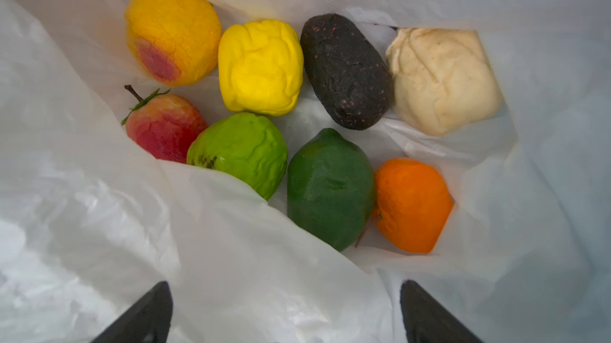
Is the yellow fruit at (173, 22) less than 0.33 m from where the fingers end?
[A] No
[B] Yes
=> B
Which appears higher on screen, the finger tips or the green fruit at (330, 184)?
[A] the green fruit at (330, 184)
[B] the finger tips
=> A
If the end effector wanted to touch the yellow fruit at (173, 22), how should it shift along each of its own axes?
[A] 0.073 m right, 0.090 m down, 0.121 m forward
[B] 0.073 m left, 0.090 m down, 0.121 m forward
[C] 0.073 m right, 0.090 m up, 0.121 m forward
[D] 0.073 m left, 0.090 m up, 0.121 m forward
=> D
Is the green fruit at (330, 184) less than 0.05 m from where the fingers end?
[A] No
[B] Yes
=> A
